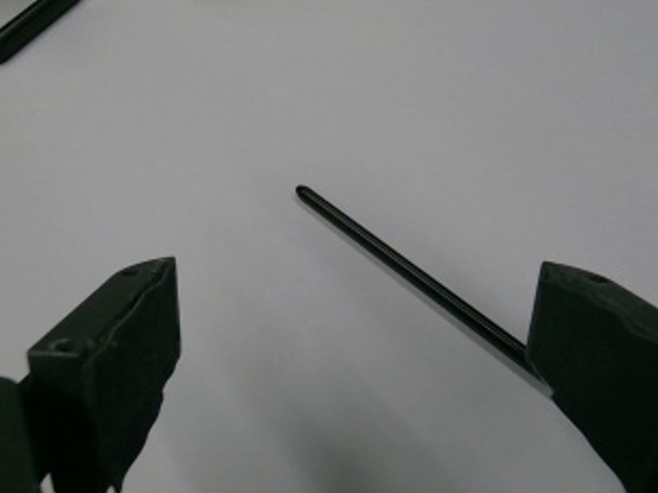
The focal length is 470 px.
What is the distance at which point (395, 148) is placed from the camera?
20.7 centimetres

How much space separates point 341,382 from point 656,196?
0.486ft

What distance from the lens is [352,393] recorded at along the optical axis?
0.15 metres

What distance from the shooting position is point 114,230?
18.3 cm

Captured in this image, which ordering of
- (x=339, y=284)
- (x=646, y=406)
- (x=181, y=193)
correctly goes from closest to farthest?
(x=646, y=406) → (x=339, y=284) → (x=181, y=193)

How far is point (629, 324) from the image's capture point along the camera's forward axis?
75 millimetres

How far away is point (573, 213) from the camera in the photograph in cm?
18.6

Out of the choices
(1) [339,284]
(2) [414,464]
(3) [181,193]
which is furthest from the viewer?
(3) [181,193]

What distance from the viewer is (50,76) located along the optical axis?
0.24m

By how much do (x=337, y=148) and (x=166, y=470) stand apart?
5.58 inches

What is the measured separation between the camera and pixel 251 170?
0.20 metres

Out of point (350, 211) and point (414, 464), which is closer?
point (414, 464)

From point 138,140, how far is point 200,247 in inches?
2.84

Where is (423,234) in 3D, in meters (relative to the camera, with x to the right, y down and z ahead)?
(0.036, -0.004, 0.181)

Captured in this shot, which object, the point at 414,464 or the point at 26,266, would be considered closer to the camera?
the point at 414,464

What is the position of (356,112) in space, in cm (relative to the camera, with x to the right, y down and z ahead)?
(1.3, -6.3, 22.2)

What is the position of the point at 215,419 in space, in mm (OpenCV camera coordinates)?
(-35, 53, 141)

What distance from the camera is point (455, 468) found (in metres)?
0.13

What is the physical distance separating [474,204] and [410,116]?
0.06 m

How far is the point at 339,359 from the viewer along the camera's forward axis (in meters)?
0.15

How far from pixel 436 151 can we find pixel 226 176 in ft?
0.30

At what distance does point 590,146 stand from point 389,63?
104 mm
